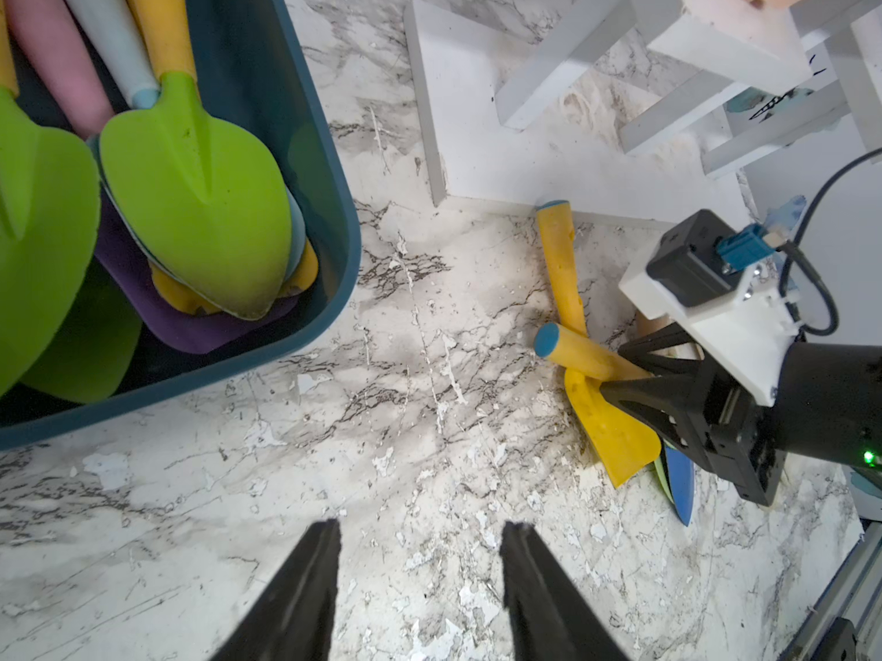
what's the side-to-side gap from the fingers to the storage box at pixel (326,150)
Left 0.040 metres

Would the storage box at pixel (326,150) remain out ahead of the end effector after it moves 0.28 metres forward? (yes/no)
No

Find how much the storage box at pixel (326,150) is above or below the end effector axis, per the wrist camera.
Up 0.074 metres

